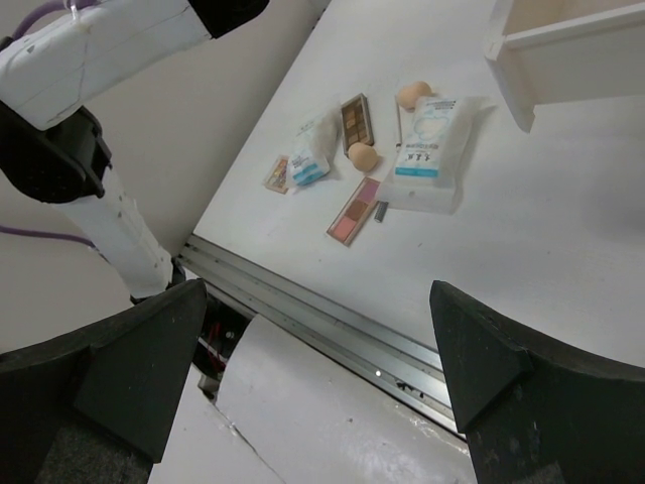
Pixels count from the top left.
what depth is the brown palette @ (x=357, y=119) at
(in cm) 68.1
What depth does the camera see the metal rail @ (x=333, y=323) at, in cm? 53.1
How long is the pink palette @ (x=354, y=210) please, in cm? 10.4
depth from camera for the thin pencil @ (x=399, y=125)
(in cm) 61.5
